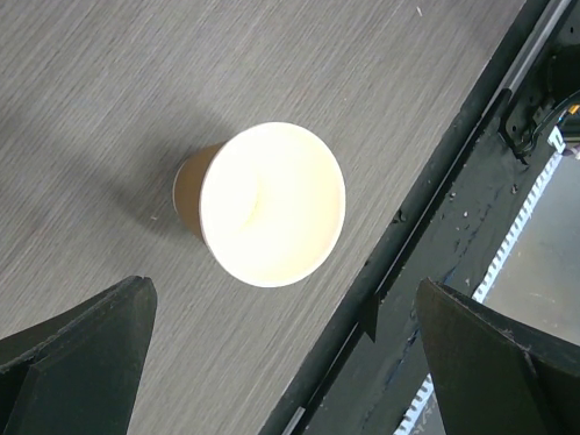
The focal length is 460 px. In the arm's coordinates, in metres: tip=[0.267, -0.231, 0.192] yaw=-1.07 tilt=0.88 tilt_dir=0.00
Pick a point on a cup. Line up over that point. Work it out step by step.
Cup: pixel (262, 194)
Where the gripper would land: (153, 227)
Offset right in the image: about 0.078 m
Offset up in the image: about 0.019 m
Image right, in the arm's axes = (cos(yaw), sin(yaw)) = (cos(-1.07), sin(-1.07)) = (0.480, -0.877)
Image up, in the arm's axes = (-sin(yaw), cos(yaw)) = (0.877, 0.480)
Move = offset right * image right + offset up * image up = 0.078 * (0.480, -0.877) + 0.019 * (0.877, 0.480) = (0.054, -0.059) m
Target = tip + move = (0.267, -0.231) + (0.054, -0.059) = (0.321, -0.290) m
Distance to move = sqrt(0.054^2 + (-0.059)^2) = 0.080 m
Lined up before moving (within 0.02 m)? 0.080 >= 0.02, so no
